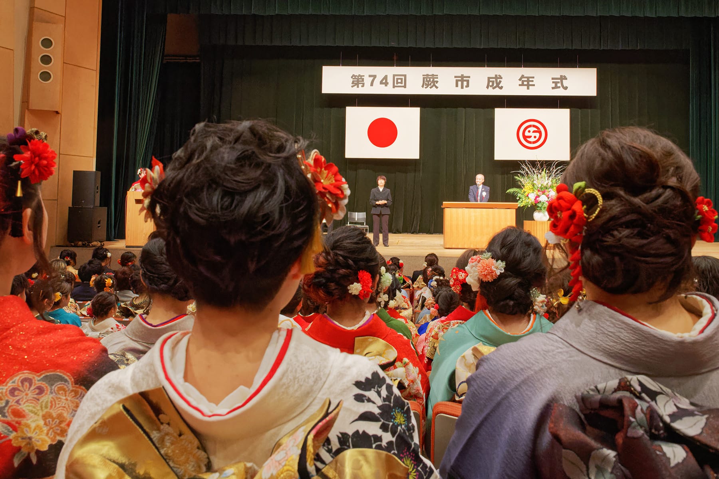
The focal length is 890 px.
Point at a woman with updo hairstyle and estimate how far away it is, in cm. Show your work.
Location: (498, 312)
Edge pixels: (429, 410), (535, 239)
Size in pixels = √((535 − 429)² + (410 − 239)²) = 201 px
Real size ≈ 60.1 cm
Depth = focal length × real size ÷ size in pixels = 890 × 60.1 ÷ 201 = 266.1 cm
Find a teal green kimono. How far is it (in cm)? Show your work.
Location: (464, 343)
Edge pixels: (427, 398), (536, 315)
Size in pixels = √((536 − 427)² + (398 − 315)²) = 137 px
Real size ≈ 40.9 cm
Depth = focal length × real size ÷ size in pixels = 890 × 40.9 ÷ 137 = 265.7 cm
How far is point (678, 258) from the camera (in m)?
2.12
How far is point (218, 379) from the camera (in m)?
2.06
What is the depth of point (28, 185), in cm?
226.7
